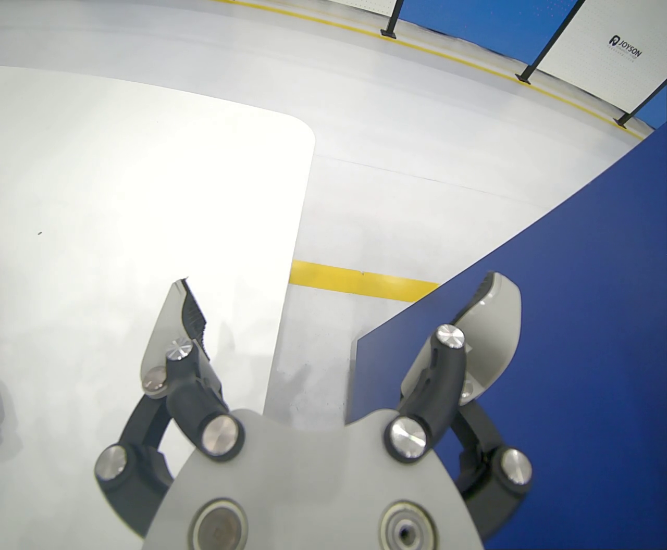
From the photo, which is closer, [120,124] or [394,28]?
[120,124]

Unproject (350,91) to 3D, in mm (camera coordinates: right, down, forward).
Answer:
(137, -1025, 1458)

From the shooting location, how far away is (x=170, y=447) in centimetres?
15.9

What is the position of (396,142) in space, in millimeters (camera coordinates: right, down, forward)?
(364, -641, 1302)

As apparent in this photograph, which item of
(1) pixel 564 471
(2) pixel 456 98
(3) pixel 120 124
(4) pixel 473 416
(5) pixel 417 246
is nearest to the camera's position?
(4) pixel 473 416

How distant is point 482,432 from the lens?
0.08 meters

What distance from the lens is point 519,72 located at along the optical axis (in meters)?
2.18

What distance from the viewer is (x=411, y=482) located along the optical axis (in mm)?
51

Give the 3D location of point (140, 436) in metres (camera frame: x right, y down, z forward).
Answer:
(-0.055, 0.051, 0.069)

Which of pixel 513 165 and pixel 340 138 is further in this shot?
pixel 513 165

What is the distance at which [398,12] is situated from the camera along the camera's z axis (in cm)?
193.3

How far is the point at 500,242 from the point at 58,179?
1373 mm

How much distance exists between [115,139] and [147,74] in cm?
144.2

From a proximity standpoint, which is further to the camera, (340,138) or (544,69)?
(544,69)

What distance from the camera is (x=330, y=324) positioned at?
77.5 centimetres

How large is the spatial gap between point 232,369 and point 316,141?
3.929 ft

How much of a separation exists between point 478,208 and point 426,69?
134.4cm

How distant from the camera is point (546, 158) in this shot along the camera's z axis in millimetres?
1563

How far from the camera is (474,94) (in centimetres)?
176.4

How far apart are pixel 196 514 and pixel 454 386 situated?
0.07m

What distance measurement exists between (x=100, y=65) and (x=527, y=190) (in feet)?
7.98

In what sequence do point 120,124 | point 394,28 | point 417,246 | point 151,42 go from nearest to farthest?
point 120,124 < point 417,246 < point 151,42 < point 394,28

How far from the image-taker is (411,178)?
1188 mm
